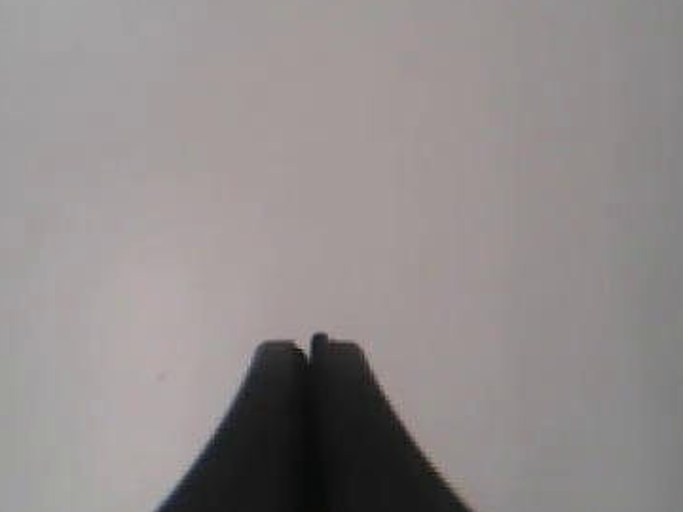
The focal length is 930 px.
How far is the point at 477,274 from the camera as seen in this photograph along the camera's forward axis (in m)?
0.346

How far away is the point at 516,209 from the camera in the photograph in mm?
350

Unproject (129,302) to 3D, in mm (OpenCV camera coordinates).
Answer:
(-81, 18, 358)

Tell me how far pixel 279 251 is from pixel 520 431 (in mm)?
107

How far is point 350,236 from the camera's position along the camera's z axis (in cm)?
35.4

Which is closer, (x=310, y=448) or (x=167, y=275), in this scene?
(x=310, y=448)

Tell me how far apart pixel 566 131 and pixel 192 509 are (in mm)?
299

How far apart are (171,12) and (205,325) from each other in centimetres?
13.5

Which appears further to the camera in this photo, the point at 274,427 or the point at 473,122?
the point at 473,122

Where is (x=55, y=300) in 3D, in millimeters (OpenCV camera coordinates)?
(-111, 17, 361)

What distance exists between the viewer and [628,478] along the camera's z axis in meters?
0.325

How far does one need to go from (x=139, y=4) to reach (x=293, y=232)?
12.3 cm

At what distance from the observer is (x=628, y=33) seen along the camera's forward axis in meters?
0.361

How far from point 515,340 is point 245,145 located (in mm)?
127

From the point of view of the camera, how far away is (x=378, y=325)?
34.5cm

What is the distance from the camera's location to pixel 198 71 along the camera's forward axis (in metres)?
0.377

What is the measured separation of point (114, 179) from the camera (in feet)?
1.215

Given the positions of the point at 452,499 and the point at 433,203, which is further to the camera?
the point at 433,203

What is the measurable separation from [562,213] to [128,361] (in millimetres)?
170

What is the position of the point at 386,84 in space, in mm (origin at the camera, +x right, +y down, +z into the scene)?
(18, -68, 367)

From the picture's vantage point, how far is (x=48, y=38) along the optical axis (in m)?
0.389
